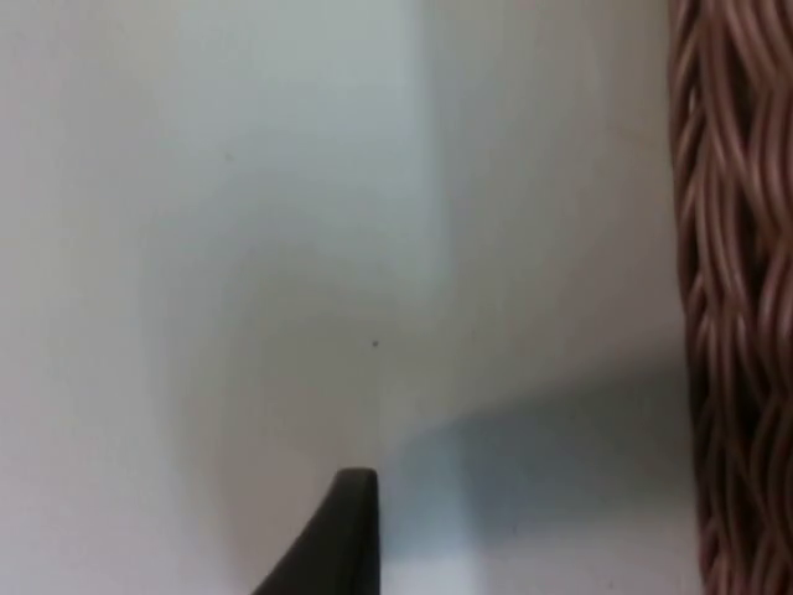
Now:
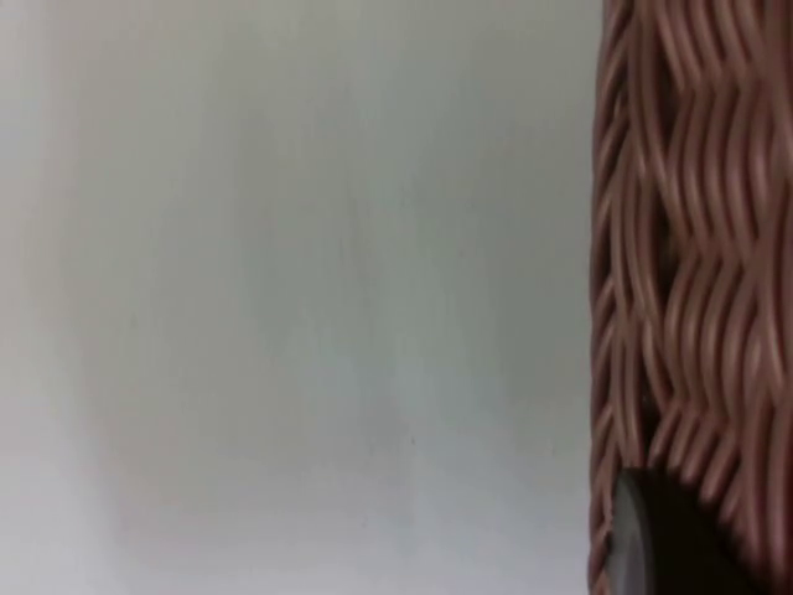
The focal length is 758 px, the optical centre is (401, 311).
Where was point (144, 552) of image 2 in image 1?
out of view
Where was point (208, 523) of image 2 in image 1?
out of view
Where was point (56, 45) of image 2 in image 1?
out of view
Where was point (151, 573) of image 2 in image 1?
out of view
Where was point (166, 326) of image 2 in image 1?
[421, 335]
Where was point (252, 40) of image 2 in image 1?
out of view
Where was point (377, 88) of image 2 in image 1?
out of view
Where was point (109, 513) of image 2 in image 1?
out of view
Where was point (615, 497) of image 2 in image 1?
on the gripper
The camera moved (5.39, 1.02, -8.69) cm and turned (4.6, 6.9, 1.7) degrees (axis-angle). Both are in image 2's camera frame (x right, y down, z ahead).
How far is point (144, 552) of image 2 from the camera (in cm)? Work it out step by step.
Same point in image 1: out of view, so can't triangulate
Depth by eye ≈ 21.2 cm
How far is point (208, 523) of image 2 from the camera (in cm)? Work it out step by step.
Same point in image 1: out of view, so can't triangulate
Depth by eye ≈ 22.0 cm
